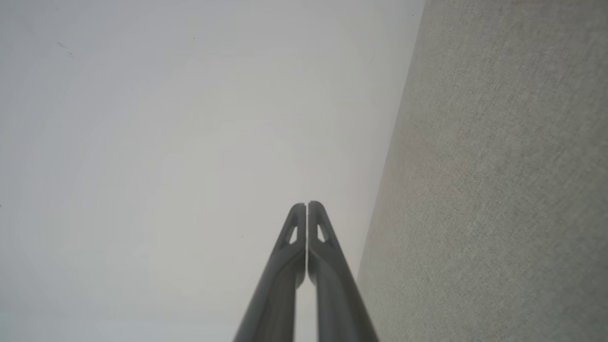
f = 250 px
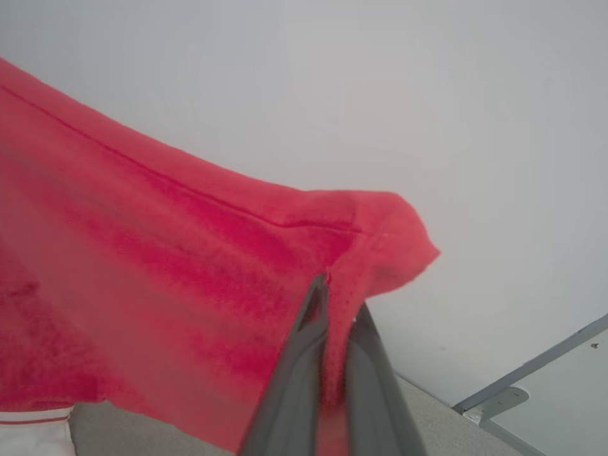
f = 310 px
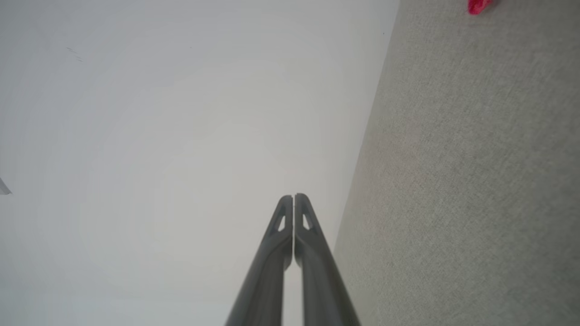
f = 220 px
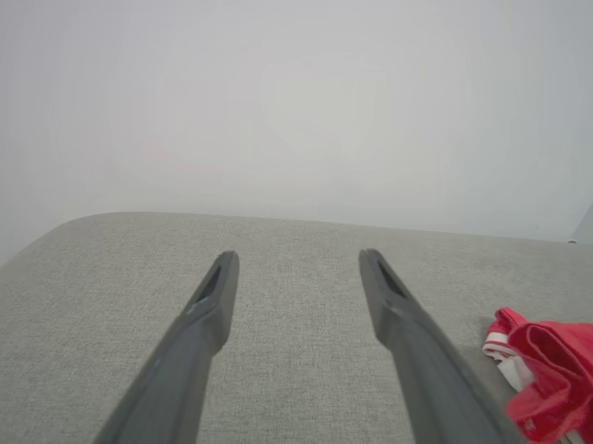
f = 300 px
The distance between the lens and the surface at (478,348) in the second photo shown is 0.534 m.
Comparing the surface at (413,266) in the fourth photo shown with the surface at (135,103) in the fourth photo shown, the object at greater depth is the surface at (135,103) in the fourth photo shown.
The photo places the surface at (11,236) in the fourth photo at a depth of 0.618 m.
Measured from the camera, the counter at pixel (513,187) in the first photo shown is 0.161 m away.
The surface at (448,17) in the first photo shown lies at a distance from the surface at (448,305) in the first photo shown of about 0.278 m.
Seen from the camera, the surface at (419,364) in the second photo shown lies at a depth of 0.613 m.
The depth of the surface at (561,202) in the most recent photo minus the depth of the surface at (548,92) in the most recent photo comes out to 0.125 m.
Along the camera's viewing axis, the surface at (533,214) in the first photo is 0.147 m out.
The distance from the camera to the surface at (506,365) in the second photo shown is 0.534 m.
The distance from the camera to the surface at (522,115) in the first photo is 0.155 m.
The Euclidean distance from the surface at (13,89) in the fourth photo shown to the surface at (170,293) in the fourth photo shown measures 0.487 m.
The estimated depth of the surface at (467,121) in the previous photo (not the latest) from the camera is 0.167 m.
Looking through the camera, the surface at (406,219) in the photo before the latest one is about 0.245 m away.
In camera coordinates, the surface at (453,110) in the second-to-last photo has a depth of 0.182 m.
